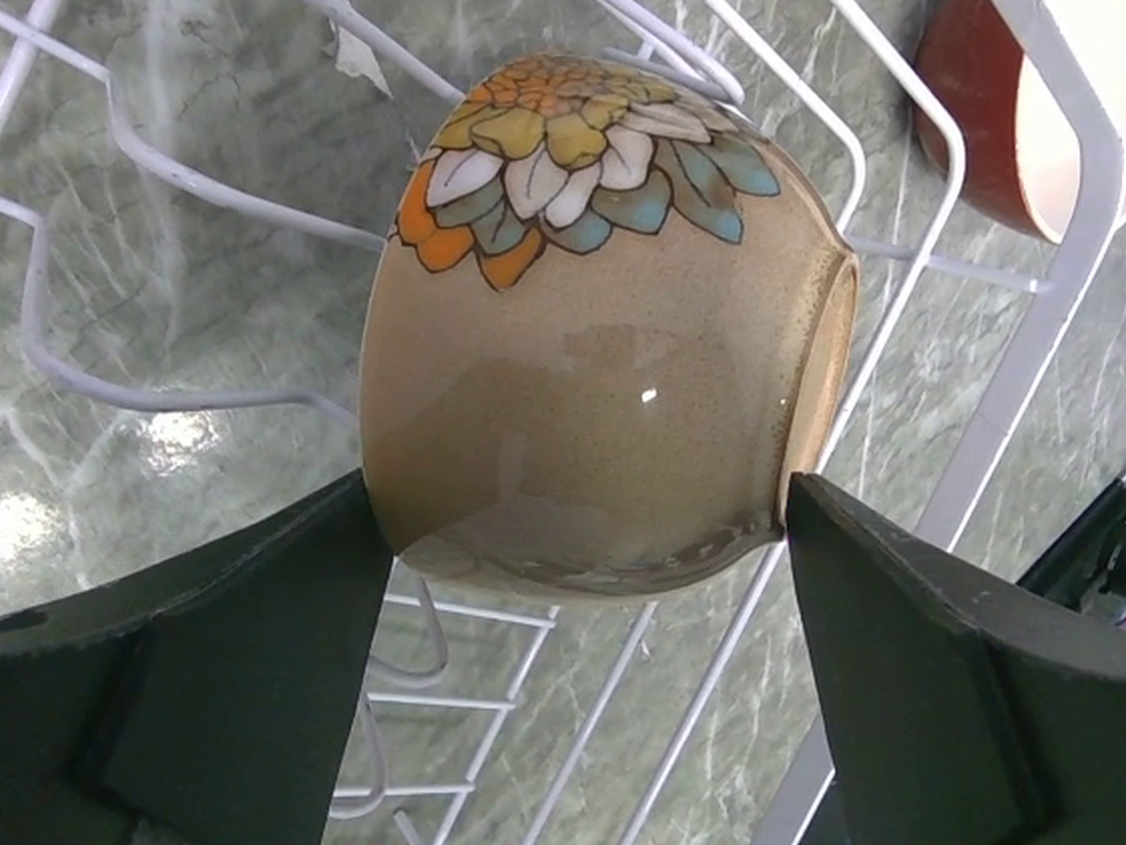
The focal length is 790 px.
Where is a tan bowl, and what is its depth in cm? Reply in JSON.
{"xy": [607, 338], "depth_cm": 11.5}
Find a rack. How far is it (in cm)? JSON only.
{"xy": [1002, 408], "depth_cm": 18.2}
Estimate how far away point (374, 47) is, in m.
0.187
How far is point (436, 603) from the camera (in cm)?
24.6
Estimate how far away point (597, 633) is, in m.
0.292
